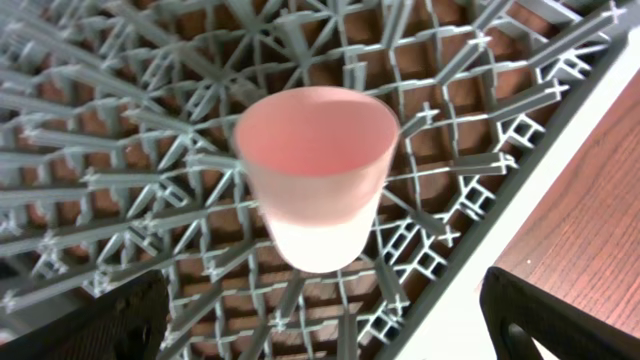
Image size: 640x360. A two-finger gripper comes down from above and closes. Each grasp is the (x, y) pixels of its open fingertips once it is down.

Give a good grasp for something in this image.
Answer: [[219, 224], [250, 286]]

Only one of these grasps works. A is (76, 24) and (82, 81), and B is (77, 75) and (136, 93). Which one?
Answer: B

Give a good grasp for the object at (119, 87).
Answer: [[104, 53], [110, 110]]

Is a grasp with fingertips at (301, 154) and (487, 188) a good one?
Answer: No

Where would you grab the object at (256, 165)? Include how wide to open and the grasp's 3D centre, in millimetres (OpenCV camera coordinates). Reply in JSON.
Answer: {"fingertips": [[228, 184], [408, 187]], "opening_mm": 85, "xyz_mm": [0, 4, 154]}

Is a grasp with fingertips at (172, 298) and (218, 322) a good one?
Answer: Yes

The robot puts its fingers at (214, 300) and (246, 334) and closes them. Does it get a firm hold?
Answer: No

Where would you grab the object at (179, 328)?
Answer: [[180, 293], [212, 326]]

